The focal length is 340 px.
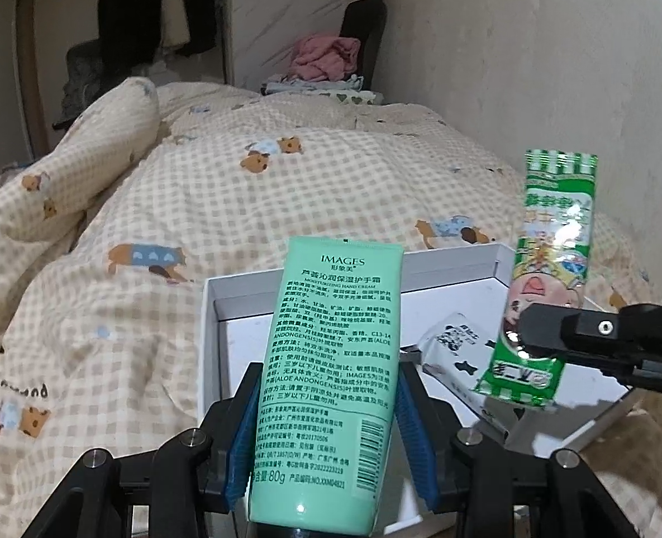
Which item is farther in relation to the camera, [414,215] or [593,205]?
[414,215]

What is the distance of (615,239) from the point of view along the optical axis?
0.45 m

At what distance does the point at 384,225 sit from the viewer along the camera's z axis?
33.9 cm

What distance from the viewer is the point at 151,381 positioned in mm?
187

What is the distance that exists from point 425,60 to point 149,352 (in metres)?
1.30

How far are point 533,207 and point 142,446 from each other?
0.752ft

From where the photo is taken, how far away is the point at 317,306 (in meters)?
0.12

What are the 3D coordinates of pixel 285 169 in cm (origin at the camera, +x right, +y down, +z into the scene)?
(-5.1, -11.1, 37.0)

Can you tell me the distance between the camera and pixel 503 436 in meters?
0.15

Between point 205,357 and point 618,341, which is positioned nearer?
point 618,341

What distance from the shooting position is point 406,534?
92 millimetres

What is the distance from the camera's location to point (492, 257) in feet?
0.99

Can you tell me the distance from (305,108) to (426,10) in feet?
2.34

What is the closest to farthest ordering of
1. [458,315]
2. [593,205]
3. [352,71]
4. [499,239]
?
[593,205]
[458,315]
[499,239]
[352,71]

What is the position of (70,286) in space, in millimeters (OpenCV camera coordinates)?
(-230, 13, 239)

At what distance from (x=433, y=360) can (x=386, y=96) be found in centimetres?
151.0

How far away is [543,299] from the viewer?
12.8cm

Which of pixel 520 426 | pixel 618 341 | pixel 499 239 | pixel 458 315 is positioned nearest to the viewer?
pixel 618 341

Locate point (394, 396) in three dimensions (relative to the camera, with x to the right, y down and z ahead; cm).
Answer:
(1.9, 3.8, 9.8)

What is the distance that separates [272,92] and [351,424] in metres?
1.46

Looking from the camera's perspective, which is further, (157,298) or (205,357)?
(157,298)

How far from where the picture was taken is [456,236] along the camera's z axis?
0.33m

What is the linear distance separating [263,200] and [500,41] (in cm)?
86.2
